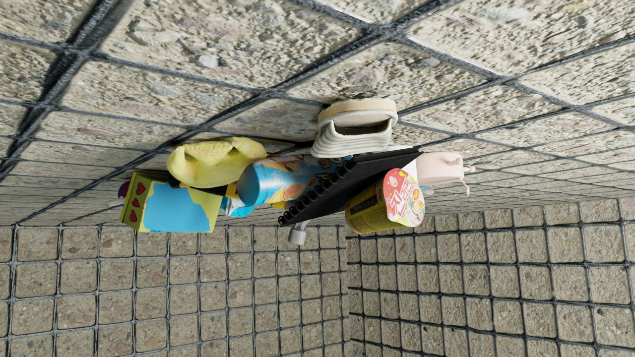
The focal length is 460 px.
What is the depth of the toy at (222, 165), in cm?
77.7
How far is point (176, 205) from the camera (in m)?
1.017
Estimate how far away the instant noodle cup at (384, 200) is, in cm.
77.8
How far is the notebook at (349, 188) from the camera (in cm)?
77.4
